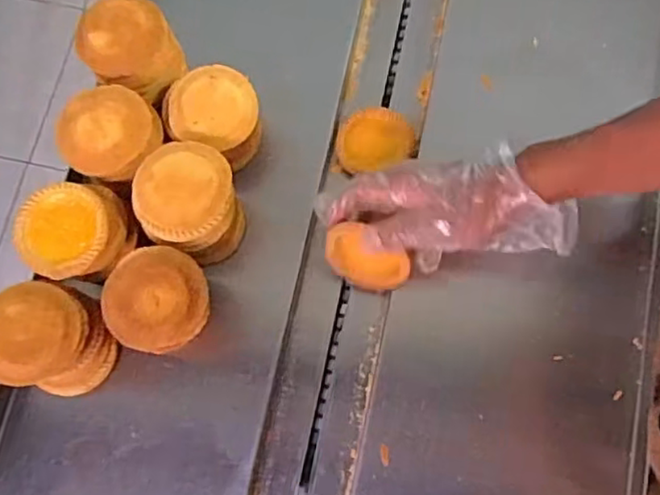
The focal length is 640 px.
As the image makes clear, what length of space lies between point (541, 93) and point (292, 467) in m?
0.39

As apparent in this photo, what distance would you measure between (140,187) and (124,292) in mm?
79

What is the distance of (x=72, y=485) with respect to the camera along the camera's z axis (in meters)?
0.51

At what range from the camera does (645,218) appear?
0.53 metres

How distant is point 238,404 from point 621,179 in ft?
1.11

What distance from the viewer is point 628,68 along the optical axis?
0.57m

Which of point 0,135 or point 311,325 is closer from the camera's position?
point 311,325

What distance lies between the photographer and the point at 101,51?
49.8 cm

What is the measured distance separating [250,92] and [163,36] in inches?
3.22

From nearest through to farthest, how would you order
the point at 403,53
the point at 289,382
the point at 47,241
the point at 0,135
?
the point at 47,241 → the point at 289,382 → the point at 403,53 → the point at 0,135

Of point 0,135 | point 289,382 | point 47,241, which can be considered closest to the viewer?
point 47,241

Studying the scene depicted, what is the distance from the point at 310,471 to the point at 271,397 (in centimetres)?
7.1

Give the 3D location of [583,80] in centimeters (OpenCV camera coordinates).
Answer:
(22.8, -15.0, 57.2)

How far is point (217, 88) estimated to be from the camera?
1.673 feet

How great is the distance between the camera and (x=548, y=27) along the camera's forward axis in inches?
23.08

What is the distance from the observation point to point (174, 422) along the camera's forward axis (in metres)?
0.52

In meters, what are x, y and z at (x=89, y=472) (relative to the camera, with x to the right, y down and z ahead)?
(-0.189, 0.176, 0.508)

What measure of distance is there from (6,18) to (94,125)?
1.26 metres

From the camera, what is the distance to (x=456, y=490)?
1.643 ft

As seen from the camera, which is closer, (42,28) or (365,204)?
(365,204)

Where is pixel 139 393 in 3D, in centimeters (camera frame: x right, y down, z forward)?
(-15.4, 11.7, 52.0)

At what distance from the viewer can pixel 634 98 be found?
1.850 feet

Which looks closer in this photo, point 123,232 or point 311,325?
point 123,232
